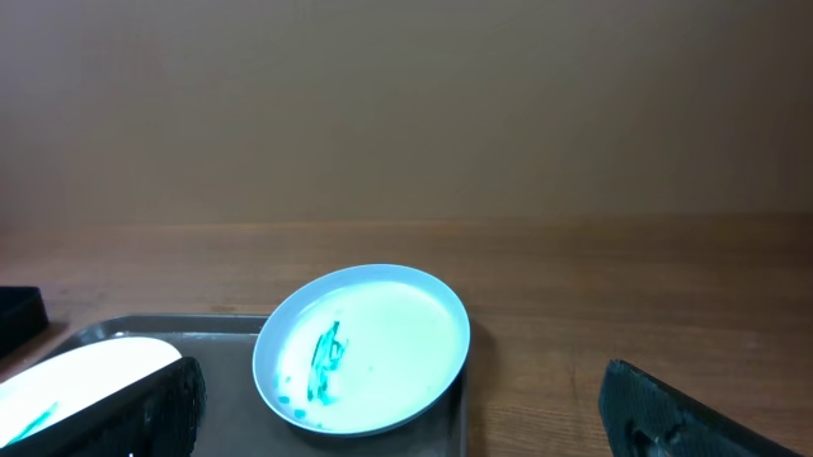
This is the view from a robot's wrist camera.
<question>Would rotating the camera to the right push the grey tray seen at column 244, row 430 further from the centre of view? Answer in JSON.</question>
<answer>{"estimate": "yes"}</answer>
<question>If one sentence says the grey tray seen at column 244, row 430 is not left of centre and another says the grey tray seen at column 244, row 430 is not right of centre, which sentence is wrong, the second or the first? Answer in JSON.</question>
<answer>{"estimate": "the first"}</answer>
